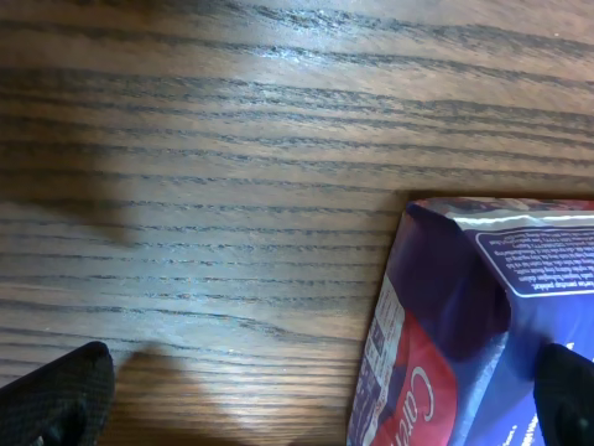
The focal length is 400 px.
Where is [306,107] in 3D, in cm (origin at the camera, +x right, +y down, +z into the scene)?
(0.3, -3.2, 11.1)

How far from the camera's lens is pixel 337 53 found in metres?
0.106

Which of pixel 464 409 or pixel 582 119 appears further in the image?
pixel 582 119

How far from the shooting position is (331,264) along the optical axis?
13.5cm

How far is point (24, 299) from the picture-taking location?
11.8cm

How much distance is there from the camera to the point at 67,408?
0.249 ft

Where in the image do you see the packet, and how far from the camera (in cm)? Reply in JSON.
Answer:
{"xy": [564, 297], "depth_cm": 8.6}

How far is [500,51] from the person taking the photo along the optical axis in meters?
0.115

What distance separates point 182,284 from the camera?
0.416 ft

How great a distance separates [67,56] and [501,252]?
4.43 inches

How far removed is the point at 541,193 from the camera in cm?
14.1

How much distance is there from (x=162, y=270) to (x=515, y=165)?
12.0cm

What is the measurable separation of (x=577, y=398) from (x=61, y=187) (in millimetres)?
126

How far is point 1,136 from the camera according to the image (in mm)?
99

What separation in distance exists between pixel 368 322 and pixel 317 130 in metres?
0.076

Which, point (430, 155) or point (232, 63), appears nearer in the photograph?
point (232, 63)

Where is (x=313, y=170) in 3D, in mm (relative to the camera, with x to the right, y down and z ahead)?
(5, -16, 119)

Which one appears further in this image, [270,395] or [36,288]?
[270,395]
